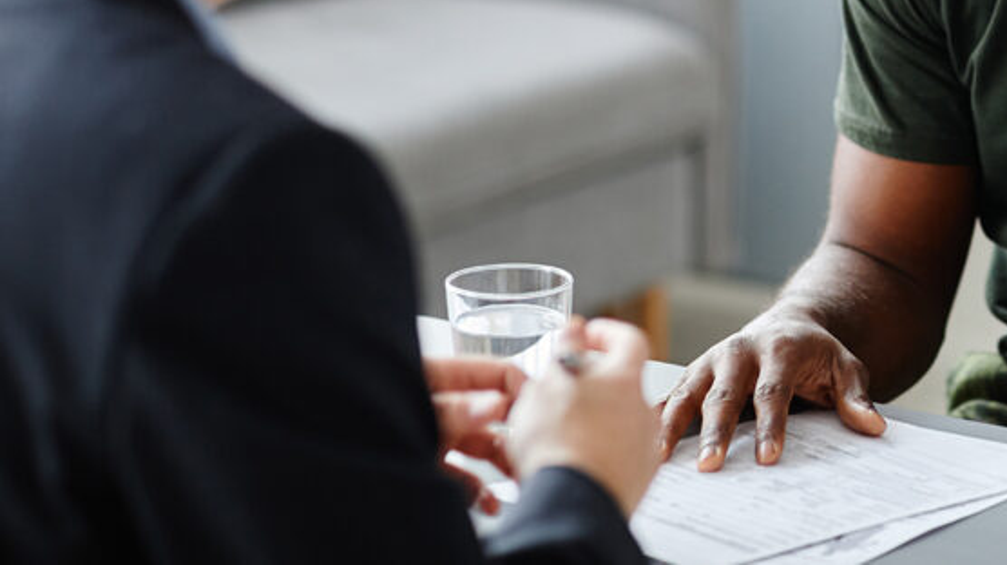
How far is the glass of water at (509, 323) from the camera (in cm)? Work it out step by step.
Endpoints: (446, 308), (572, 308)
True size ≈ 7.4 cm
Apparent size = 572 - 446 = 126 px
Focal length ≈ 5590 px
Distance from the camera = focal length * true size / apparent size = 5590 * 7.4 / 126 = 328.3 cm
